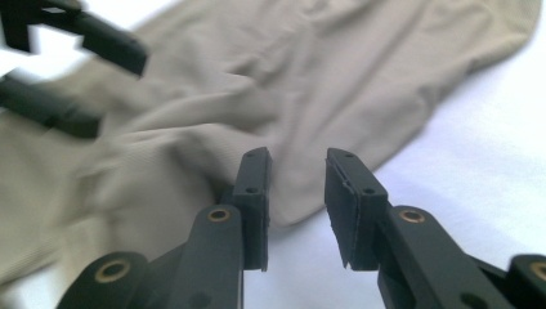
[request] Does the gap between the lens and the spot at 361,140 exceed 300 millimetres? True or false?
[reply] False
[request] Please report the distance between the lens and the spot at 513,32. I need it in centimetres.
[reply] Maybe 20 centimetres.
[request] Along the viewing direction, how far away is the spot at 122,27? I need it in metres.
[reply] It's 0.28 metres away.
